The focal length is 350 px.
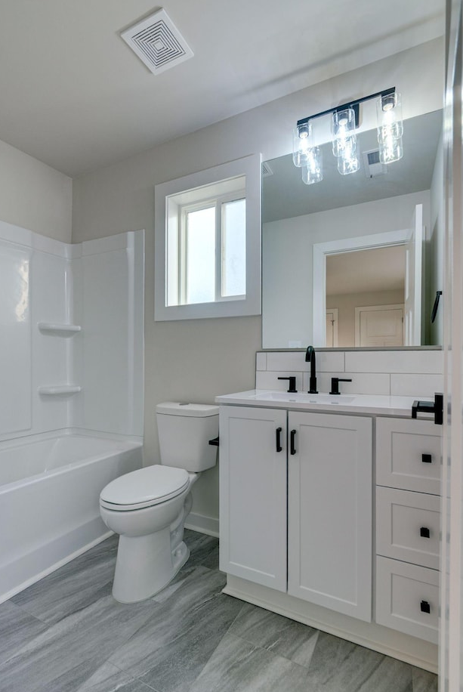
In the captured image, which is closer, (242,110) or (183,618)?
(183,618)

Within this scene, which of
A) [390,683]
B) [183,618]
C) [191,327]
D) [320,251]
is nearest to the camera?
[390,683]

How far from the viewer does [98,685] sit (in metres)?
1.17

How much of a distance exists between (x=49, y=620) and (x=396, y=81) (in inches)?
115

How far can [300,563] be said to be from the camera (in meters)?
1.39

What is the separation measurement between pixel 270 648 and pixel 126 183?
9.31 feet

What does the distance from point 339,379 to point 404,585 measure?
868 mm

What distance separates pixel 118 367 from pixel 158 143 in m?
1.60

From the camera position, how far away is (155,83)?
1.92m

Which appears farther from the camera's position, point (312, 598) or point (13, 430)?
point (13, 430)

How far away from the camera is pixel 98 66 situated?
180 cm

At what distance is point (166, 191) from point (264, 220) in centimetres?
79

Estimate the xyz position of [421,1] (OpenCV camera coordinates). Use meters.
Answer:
(0.79, -1.44, 1.48)

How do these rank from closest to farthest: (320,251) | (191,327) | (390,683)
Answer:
(390,683)
(320,251)
(191,327)

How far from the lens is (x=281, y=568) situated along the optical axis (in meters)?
1.43

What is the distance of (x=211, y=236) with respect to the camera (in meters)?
2.37

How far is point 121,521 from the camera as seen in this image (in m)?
1.52

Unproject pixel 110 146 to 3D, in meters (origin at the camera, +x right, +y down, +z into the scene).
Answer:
(-0.85, -1.41, 2.49)

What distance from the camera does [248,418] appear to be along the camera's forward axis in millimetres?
1527

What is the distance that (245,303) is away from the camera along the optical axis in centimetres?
208

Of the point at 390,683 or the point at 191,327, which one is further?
the point at 191,327

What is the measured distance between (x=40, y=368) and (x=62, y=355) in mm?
210

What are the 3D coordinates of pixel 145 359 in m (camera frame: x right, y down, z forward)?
(-0.61, 0.10, 2.48)
